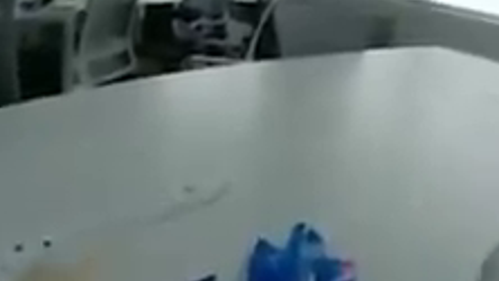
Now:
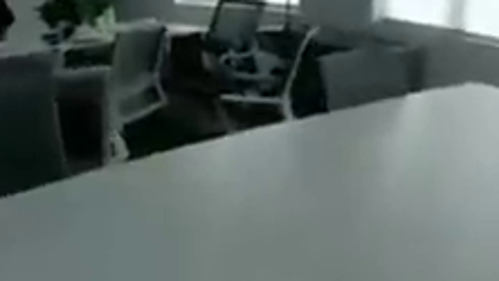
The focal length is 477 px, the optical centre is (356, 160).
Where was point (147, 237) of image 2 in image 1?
[75, 141]
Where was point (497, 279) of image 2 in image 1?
[397, 180]
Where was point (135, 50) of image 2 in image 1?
[107, 13]
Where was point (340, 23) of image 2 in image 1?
out of view
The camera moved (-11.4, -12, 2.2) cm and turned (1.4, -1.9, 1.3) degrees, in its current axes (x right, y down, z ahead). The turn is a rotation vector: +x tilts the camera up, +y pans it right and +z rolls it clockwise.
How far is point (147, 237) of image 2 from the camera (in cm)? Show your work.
In image 1: (75, 141)
Lens distortion: too large to triangulate
Estimated depth ~ 66.3 cm
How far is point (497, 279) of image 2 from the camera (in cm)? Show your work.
In image 1: (397, 180)
Lens distortion: too large to triangulate
Estimated depth ~ 60.6 cm
